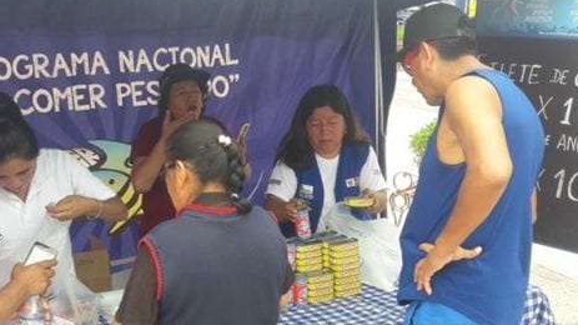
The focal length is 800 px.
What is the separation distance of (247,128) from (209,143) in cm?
266

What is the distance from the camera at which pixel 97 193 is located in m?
2.71

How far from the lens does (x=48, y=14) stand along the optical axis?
3.81 metres

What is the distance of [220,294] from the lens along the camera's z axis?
71.7 inches

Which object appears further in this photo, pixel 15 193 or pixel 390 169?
pixel 390 169

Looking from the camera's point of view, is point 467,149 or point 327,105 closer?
point 467,149

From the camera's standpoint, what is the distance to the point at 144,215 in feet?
11.8

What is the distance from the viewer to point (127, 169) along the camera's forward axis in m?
4.15

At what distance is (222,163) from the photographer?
6.18 ft

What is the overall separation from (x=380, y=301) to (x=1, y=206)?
133cm

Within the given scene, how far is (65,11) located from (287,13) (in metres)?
1.29

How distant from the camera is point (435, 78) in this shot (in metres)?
2.35

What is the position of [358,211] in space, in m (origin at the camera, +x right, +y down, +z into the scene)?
(0.28, 0.20, 3.17)

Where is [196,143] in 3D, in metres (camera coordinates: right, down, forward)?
(-0.22, -0.05, 1.87)

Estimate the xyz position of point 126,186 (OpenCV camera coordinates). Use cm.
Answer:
(-85, 13, 416)

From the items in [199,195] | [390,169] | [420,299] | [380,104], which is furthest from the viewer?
[390,169]

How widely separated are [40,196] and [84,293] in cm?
34

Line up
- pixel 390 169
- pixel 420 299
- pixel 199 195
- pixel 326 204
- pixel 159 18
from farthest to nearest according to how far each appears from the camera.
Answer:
pixel 390 169 → pixel 159 18 → pixel 326 204 → pixel 420 299 → pixel 199 195

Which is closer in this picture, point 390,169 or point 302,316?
point 302,316

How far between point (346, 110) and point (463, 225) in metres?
1.55

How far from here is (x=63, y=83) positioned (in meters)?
3.89

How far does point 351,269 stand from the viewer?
290cm

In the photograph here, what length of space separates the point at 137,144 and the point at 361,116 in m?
1.78
